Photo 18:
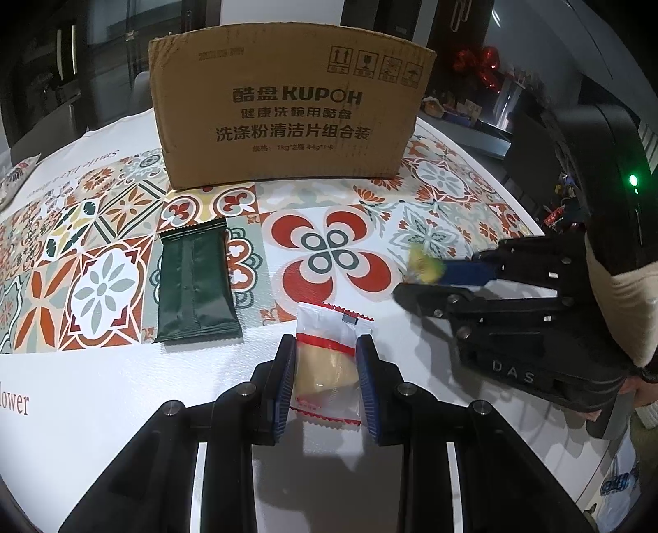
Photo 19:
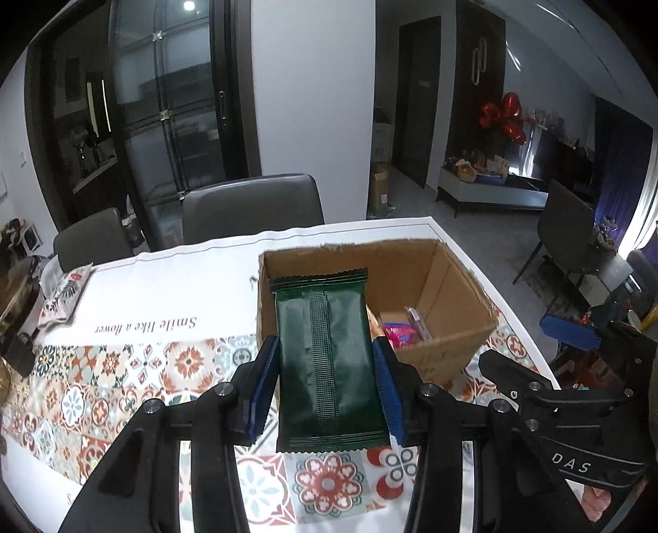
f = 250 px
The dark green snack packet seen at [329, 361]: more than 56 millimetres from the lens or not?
Yep.
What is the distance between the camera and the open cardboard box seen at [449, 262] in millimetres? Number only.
295
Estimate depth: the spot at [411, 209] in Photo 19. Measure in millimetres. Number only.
2226
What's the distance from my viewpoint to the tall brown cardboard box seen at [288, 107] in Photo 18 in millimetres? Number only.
164
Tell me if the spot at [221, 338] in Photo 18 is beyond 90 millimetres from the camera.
Yep.
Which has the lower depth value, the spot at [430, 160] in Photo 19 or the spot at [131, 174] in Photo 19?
spot at [131, 174] in Photo 19
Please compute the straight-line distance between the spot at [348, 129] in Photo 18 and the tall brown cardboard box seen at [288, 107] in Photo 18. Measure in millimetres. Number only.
56
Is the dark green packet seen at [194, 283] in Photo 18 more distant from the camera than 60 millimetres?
Yep.
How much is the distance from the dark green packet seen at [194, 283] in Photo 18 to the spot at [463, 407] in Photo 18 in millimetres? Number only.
153
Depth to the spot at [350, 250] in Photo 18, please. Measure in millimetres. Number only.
187
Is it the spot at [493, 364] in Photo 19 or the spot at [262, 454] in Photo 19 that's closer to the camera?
spot at [493, 364] in Photo 19
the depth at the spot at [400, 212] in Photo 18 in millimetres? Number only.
224
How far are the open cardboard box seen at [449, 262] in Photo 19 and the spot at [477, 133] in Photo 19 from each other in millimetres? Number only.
2521
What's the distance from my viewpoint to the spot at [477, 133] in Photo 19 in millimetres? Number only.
1869
